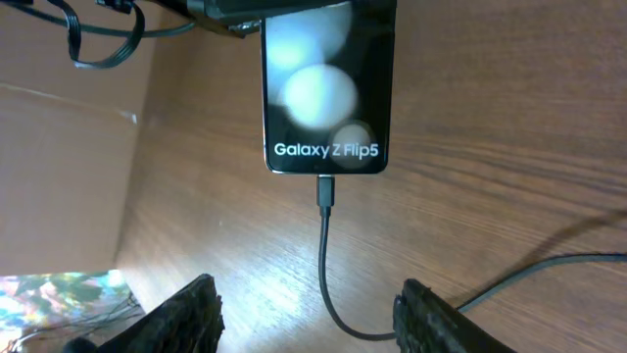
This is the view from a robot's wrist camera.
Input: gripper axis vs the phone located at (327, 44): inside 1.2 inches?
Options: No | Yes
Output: No
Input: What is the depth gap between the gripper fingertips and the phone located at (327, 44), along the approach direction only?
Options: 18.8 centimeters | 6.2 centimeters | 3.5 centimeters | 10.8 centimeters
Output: 10.8 centimeters
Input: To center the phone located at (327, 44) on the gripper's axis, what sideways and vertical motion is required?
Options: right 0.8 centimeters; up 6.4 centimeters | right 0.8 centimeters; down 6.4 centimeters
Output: right 0.8 centimeters; up 6.4 centimeters
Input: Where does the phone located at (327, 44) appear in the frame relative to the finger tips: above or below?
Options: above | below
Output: above
